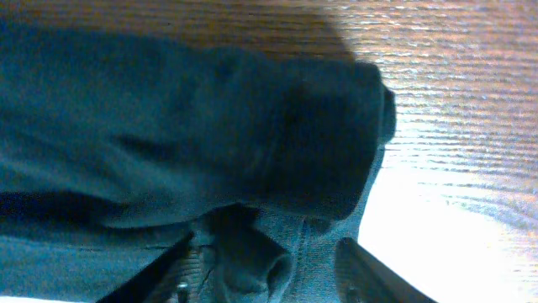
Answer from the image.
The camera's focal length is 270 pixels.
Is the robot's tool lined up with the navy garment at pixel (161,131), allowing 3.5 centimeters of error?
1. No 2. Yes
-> 1
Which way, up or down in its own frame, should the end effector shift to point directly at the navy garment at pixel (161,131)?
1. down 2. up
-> 2
